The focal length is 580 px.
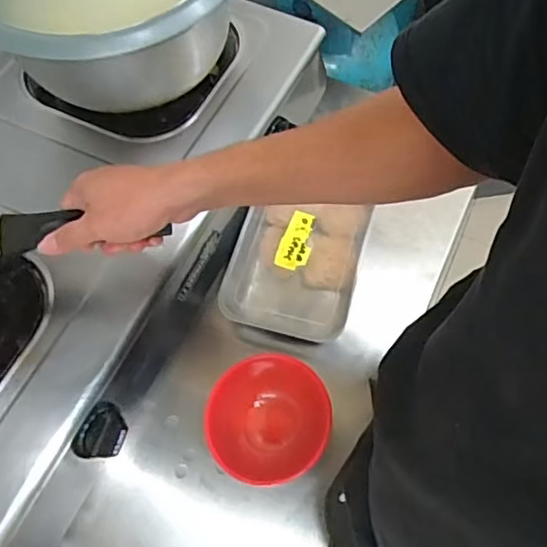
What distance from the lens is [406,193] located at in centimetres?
46.2

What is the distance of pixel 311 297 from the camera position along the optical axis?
28.12 inches

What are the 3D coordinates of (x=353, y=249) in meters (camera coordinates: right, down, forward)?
(0.101, -0.031, 0.710)

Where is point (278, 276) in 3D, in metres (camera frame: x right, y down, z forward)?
(0.010, 0.002, 0.718)

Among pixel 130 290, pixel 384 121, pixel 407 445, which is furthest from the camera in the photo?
pixel 130 290

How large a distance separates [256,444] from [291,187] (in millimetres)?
314

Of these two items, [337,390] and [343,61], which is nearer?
[337,390]

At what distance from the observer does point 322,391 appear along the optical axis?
1.999ft

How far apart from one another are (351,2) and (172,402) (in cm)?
57.6

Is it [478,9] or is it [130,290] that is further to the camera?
[130,290]

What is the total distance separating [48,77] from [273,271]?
0.33m

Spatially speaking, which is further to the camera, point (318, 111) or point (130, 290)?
point (318, 111)

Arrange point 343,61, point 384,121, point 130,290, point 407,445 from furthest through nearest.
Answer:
point 343,61, point 130,290, point 384,121, point 407,445

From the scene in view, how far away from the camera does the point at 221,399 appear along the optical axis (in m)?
0.61

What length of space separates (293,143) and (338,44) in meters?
0.57

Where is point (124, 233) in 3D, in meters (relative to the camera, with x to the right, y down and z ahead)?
(-0.116, -0.034, 0.481)

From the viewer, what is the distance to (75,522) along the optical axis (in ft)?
2.12

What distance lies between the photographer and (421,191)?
463mm

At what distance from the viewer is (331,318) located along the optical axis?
707 millimetres

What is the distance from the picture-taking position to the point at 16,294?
2.054 ft

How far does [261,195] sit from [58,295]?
0.904ft

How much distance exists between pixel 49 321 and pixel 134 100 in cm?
24.5

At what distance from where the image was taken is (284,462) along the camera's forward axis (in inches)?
23.27
